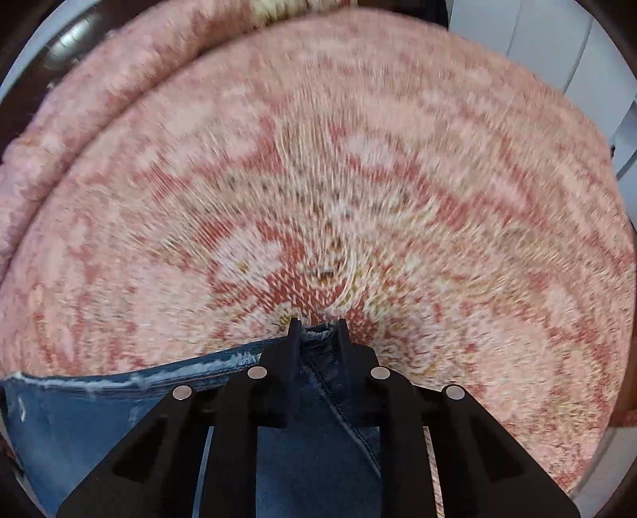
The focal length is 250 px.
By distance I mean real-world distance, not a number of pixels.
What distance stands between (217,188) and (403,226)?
0.165 metres

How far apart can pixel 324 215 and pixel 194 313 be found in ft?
0.400

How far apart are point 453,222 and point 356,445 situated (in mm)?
176

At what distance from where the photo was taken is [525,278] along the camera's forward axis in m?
0.153

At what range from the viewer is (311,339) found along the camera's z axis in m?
0.141

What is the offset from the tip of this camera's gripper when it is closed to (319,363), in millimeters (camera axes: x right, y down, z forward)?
(0, 19, 6)

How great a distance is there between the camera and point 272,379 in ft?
0.255

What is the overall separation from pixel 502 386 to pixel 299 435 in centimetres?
14.5

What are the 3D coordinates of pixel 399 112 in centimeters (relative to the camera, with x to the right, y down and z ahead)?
(9.4, -17.8, 23.2)

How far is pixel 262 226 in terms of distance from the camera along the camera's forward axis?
0.185 m

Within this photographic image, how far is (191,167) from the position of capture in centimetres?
22.2

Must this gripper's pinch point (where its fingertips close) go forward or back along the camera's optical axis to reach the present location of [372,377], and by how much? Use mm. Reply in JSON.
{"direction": "back", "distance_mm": 53}

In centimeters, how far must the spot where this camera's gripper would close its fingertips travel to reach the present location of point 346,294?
4.1

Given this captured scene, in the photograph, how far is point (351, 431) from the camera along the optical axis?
118 mm

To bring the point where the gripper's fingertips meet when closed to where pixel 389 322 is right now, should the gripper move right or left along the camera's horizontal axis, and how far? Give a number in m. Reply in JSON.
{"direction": "right", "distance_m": 0.046}

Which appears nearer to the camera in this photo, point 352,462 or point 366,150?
point 352,462

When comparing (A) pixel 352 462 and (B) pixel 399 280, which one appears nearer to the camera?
(A) pixel 352 462

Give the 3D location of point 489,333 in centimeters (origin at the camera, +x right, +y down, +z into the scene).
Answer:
(12.4, 4.8, 14.2)

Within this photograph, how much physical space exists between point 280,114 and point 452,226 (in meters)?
0.218

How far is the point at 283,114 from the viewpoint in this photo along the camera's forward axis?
240 millimetres

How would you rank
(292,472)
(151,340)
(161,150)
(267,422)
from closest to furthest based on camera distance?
(267,422)
(292,472)
(151,340)
(161,150)

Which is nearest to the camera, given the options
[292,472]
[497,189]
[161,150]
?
[292,472]

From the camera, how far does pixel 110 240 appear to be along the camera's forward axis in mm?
201

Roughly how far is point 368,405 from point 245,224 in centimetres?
16.0

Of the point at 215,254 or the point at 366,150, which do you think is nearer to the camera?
the point at 215,254

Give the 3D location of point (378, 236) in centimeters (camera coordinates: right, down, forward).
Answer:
(4.4, -2.2, 17.6)

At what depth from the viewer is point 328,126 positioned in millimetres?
225
